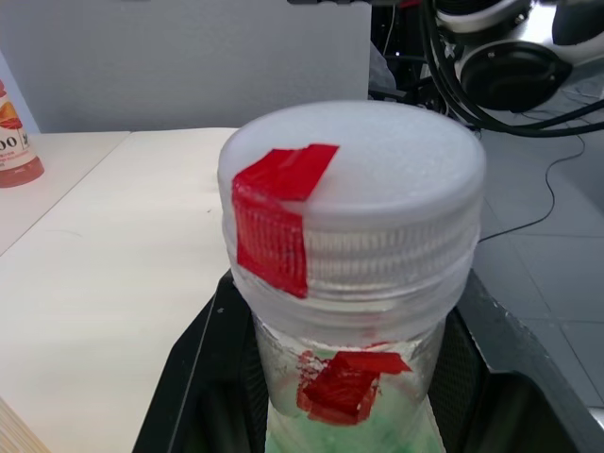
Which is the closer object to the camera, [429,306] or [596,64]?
[429,306]

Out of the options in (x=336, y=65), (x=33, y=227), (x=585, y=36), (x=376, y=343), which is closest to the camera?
(x=376, y=343)

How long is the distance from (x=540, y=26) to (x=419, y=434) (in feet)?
0.906

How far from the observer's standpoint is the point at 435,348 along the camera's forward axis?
2.51 inches

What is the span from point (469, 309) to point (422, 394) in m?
0.019

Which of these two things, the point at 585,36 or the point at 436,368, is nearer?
the point at 436,368

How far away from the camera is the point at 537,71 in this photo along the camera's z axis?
0.251 meters

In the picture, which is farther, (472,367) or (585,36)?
(585,36)

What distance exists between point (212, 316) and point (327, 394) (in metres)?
0.024

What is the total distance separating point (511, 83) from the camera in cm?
26.0

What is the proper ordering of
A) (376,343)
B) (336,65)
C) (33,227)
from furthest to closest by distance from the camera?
(336,65) > (33,227) > (376,343)

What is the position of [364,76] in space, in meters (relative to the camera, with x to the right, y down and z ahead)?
(0.104, -0.234, 0.590)

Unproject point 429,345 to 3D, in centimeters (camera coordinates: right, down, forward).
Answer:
(2.2, 2.0, 6.2)

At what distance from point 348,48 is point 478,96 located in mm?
350

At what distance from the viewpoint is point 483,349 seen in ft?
0.186

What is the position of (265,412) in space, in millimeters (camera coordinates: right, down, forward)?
(-6, 35, 69)

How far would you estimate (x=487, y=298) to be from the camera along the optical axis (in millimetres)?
65

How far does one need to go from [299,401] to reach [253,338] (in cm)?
1.4

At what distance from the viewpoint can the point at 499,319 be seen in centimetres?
6.1

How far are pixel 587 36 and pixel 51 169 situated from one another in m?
0.591

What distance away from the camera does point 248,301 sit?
62mm

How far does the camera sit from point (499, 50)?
0.828 ft

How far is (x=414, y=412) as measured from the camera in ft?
0.223
